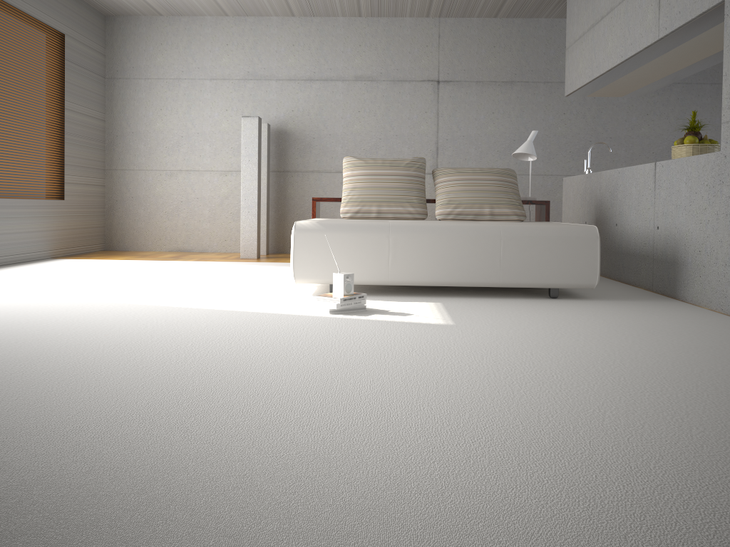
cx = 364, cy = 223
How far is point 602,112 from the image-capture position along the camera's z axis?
325 inches

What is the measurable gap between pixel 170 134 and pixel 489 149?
14.0 ft

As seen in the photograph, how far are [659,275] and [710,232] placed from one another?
0.82 m

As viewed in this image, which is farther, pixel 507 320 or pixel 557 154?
pixel 557 154

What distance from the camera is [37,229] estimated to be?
6.81 m

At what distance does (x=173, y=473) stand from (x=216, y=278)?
4052 millimetres

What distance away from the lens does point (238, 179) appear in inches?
331

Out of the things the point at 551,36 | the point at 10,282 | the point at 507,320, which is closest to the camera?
the point at 507,320

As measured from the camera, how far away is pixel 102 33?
831 centimetres

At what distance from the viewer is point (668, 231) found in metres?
4.67

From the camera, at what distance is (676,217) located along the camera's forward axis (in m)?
4.55

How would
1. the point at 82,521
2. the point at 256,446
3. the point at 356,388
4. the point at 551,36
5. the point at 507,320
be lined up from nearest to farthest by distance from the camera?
the point at 82,521 → the point at 256,446 → the point at 356,388 → the point at 507,320 → the point at 551,36

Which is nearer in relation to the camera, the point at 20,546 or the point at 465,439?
the point at 20,546

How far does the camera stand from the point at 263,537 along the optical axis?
1.18m

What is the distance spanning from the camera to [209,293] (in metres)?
4.45

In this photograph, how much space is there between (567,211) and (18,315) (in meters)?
5.67

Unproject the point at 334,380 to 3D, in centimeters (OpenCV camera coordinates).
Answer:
(-11, 57, 226)

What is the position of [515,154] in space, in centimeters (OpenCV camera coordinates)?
(149, -67, 622)

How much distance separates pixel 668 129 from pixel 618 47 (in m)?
3.05

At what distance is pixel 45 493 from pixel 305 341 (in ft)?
5.31

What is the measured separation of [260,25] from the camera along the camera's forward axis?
8.36 m

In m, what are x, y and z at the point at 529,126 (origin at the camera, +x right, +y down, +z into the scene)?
(2.16, -1.27, 8.29)
